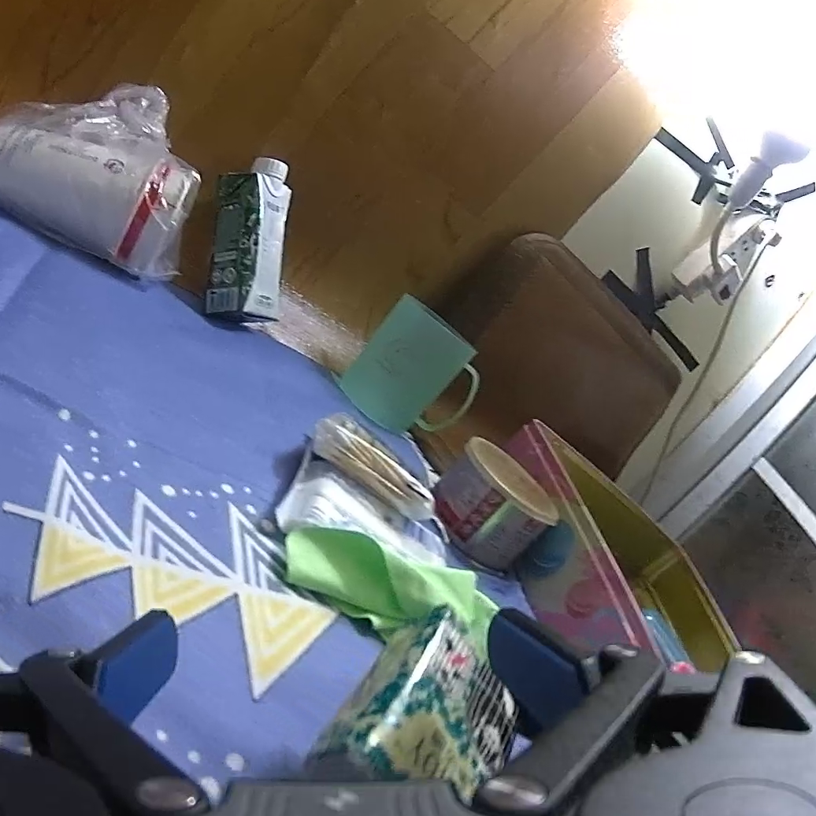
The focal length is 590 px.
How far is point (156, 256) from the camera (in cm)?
37.3
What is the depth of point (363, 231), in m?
0.501
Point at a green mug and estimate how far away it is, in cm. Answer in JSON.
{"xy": [415, 354], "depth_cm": 47.2}
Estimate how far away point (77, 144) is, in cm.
31.9
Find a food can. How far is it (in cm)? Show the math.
Position in the image: (490, 506)
Edge pixels: (450, 468), (527, 545)
Apparent span = √((527 − 450)² + (545 − 468)²) = 109 px
Physical span ≈ 7.6 cm
Distance from the camera = focal length × physical span / apparent span = 590 × 7.6 / 109 = 41.1 cm
